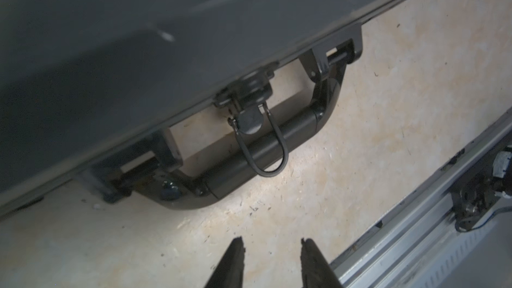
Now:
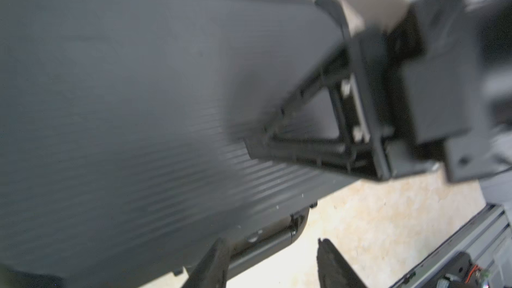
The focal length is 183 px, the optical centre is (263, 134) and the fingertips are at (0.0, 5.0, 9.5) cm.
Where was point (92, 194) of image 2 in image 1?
out of view
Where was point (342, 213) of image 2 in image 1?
[386, 82]
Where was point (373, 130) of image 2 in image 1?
out of view
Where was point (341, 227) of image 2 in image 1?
[383, 103]
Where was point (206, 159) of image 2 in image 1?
out of view
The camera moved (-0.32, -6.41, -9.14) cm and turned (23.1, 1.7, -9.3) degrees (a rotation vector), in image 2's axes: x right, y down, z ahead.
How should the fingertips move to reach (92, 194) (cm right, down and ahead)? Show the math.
Match in image 1: out of view, so can't triangulate
Estimated depth ≈ 10.5 cm
Right of the camera ≈ -9.9 cm
Down from the camera ≈ 3.2 cm
Offset = (right, down, depth) − fingertips = (-9.9, 3.2, 10.5) − (0.0, 5.0, 9.5) = (-9.9, -1.8, 1.0) cm
Would the fingertips close on that exact spot? no
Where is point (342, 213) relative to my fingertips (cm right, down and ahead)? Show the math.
Match in image 1: (386, 82)
Lens distortion: small
With the camera's turn undone = (386, 82) rotated by (-23.1, -1.7, 9.3) degrees = (378, 177)
Parallax in x = 378 − 342 = 36 px
Pixels from centre = 378 − 263 = 115 px
Depth = (focal length × move right − pixels from centre × move ahead) ÷ parallax = (183 × (-0.32) − 115 × (-9.14)) ÷ 36 = (-58.56 − (-1051.1)) ÷ 36 = 992.54 ÷ 36 = 27.6 cm
Right of the camera ≈ 11.8 cm
Down from the camera ≈ 11.1 cm
Offset = (right, down, depth) − fingertips = (11.8, 11.1, 27.6) − (0.0, 5.0, 9.5) = (11.8, 6.1, 18.1) cm
Would the fingertips close on that exact spot? no
